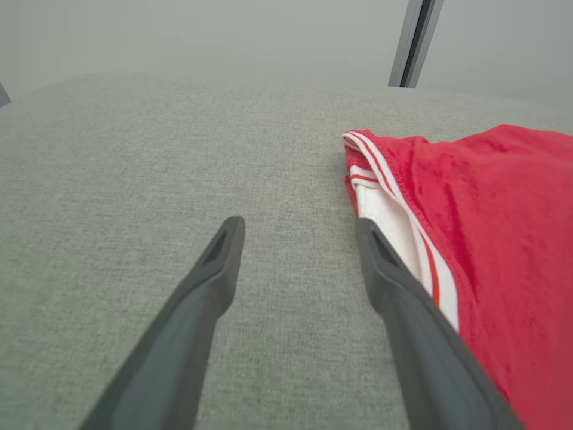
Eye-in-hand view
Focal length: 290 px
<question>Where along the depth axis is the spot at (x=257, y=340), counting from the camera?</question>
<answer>About 14.1 centimeters</answer>
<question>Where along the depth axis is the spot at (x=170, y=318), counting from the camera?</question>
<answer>About 6.9 centimeters</answer>
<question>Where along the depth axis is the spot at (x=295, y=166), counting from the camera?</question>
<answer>About 23.1 centimeters</answer>
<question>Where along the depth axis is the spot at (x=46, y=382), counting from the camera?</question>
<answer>About 13.1 centimeters</answer>
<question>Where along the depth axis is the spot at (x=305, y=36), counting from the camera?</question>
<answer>About 62.4 centimeters</answer>
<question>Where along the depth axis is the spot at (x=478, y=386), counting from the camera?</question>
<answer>About 5.2 centimeters</answer>
